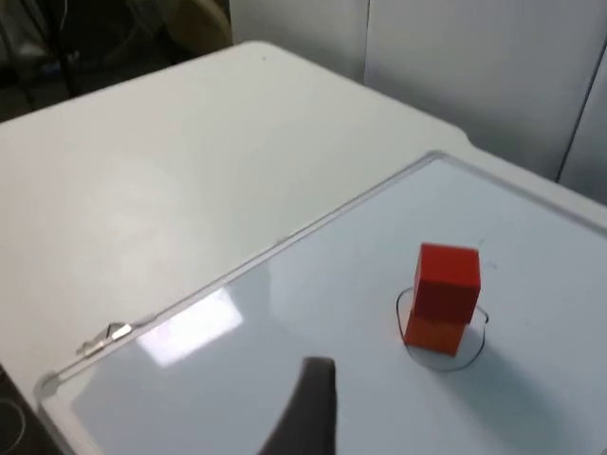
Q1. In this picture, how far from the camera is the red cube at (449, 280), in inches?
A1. Depth: 19 in.

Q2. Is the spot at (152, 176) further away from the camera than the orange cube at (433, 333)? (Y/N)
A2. Y.

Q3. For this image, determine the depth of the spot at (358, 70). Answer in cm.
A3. I'd say 104 cm.

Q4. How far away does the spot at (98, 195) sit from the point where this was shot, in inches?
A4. About 29 in from the camera.

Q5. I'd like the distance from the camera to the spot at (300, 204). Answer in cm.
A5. 73 cm, roughly.

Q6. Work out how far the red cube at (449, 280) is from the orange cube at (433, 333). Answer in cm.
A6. Best guess: 7 cm.

